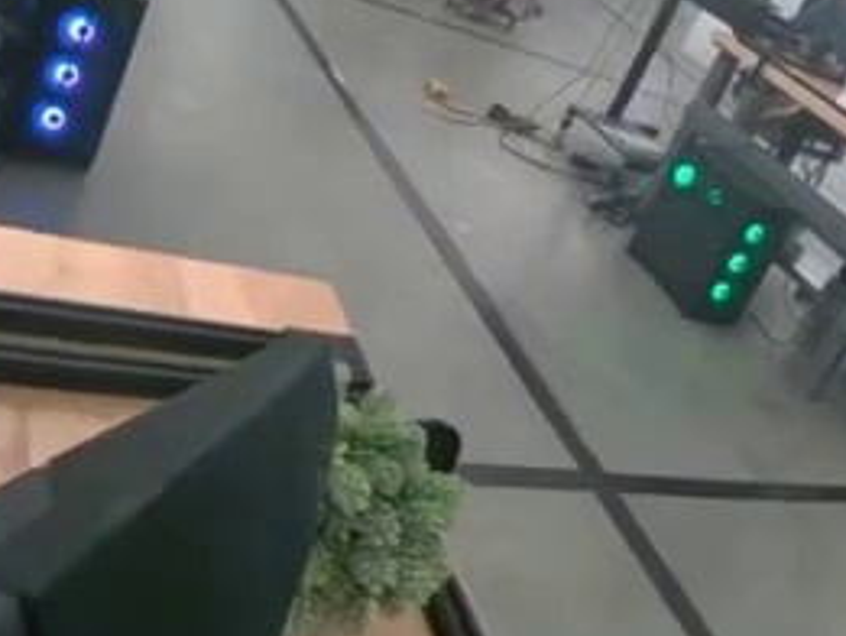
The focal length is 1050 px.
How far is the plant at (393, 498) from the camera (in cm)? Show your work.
True span ≈ 10.4 cm
Endpoints: (361, 629), (412, 424)
Span in pixels = sqrt((412 - 361)^2 + (629 - 424)^2) = 211 px
Depth = focal length * true span / span in pixels = 1050 * 10.4 / 211 = 51.8 cm
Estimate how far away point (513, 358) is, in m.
2.673
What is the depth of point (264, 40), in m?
3.803
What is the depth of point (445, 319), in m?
2.666
